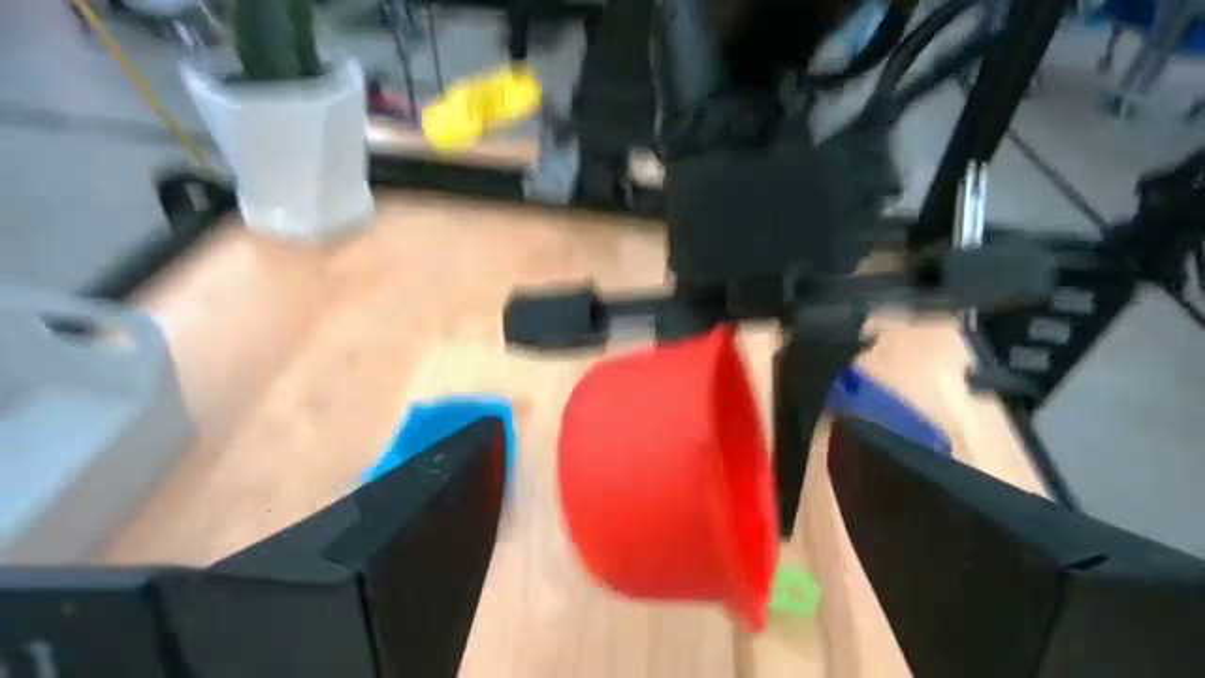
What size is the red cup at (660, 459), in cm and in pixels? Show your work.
Real span: about 6.5 cm
Edge pixels: (636, 353), (692, 599)
Span in pixels = sqrt((692 - 636)^2 + (599 - 353)^2) = 252 px
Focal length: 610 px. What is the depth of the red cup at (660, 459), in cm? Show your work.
Distance = focal length * real span / span in pixels = 610 * 6.5 / 252 = 15.7 cm
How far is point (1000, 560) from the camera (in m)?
0.065
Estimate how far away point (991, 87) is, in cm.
54.0
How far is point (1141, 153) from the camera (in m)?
3.122
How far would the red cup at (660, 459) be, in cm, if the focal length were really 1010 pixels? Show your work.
Distance = focal length * real span / span in pixels = 1010 * 6.5 / 252 = 26.1 cm
